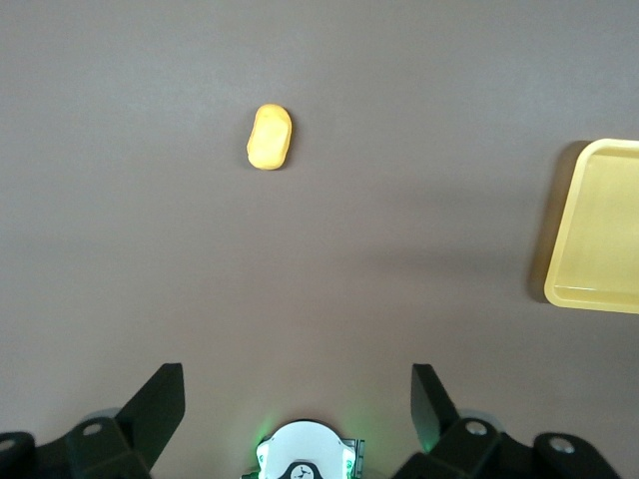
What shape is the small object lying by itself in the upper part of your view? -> It is an elongated, rounded lump, a bit like an uneven oval.
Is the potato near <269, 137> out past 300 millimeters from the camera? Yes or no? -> Yes.
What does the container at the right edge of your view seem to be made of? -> It seems to be made of plastic.
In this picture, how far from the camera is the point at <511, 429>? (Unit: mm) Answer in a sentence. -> The depth is 701 millimeters.
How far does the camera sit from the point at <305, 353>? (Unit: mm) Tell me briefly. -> 683 millimeters from the camera.
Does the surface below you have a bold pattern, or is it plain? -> It is a plain grey surface with no bold pattern.
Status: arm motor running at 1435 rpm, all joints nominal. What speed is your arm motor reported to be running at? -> 1435 rpm
